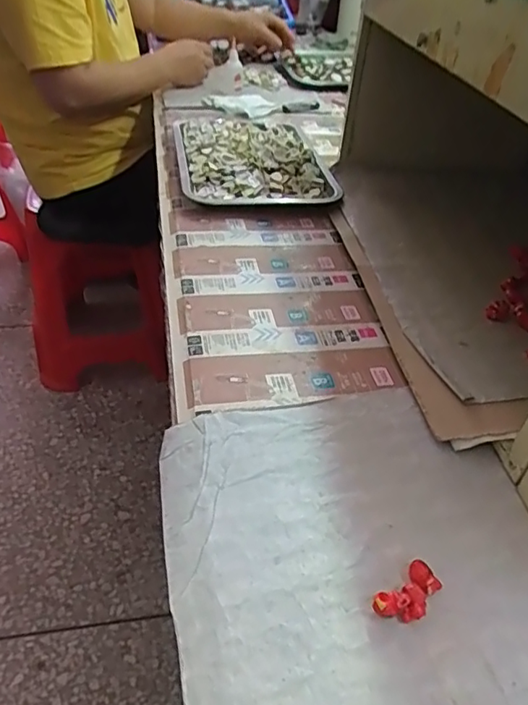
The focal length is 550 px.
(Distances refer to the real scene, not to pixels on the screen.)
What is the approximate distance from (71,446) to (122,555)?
1.056 feet

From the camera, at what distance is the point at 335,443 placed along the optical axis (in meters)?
0.420

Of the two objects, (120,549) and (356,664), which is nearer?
(356,664)

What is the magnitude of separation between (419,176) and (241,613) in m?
0.617

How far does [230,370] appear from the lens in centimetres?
47.6

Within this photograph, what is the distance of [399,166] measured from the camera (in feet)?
2.475

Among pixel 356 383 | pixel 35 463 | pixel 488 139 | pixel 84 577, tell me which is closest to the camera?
pixel 356 383

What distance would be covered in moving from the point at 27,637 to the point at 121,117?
0.980 m

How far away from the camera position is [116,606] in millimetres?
1017

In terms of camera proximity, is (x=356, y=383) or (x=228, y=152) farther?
(x=228, y=152)

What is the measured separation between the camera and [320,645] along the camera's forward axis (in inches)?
12.22

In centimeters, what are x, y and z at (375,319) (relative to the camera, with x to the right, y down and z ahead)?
(11.0, -3.3, 54.2)

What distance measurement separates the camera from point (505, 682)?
0.302 meters

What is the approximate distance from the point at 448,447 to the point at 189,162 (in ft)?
1.610

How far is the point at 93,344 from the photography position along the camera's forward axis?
4.886 ft

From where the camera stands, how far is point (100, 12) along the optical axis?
799 millimetres

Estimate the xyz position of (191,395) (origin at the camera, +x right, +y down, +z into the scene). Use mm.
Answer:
(-60, 35, 451)

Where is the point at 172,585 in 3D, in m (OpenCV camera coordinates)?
(-0.057, 0.144, 0.338)

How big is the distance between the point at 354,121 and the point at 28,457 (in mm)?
1017

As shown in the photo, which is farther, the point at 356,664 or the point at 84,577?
the point at 84,577

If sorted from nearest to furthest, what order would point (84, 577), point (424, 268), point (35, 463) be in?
point (424, 268), point (84, 577), point (35, 463)

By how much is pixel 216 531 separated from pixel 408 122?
0.619m

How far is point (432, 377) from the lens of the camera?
46.2 cm
